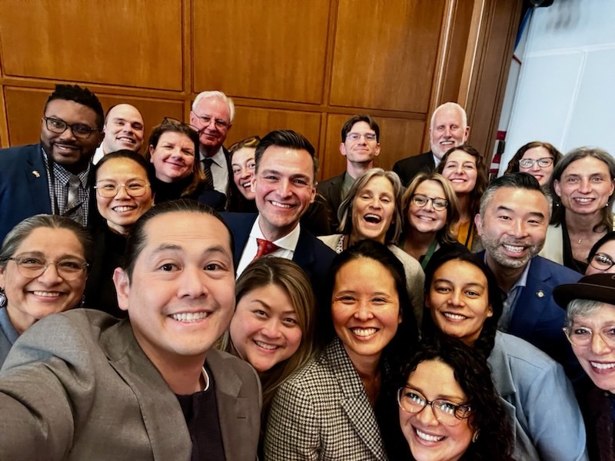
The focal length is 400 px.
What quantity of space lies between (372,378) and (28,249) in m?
1.46

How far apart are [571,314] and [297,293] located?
3.68 feet

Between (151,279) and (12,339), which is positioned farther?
(12,339)

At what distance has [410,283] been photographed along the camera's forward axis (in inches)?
85.4

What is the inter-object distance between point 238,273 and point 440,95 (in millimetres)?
4329

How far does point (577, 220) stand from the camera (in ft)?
8.67

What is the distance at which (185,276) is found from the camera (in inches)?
40.1

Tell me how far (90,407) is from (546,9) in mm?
6351

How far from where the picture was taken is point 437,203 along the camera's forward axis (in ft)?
8.44

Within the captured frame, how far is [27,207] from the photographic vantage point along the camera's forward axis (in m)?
2.39

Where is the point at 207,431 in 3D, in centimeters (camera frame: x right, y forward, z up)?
(-28, 110, -56)

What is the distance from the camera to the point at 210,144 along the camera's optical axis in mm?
3418

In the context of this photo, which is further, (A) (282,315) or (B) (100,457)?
(A) (282,315)

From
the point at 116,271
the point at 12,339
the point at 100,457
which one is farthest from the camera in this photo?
the point at 12,339

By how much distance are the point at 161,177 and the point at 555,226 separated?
2727 mm

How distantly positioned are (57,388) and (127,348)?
0.20 metres

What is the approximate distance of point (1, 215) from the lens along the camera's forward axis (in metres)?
2.35

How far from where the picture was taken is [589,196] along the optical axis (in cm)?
254

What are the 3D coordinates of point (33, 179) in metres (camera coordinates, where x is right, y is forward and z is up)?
(-1.67, 2.42, 0.31)

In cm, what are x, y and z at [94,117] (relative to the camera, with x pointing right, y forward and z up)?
(-133, 247, 71)

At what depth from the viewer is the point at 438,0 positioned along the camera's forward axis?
506 cm

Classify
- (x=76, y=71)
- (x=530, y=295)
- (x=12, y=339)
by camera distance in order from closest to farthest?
(x=12, y=339)
(x=530, y=295)
(x=76, y=71)

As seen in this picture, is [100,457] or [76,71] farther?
[76,71]
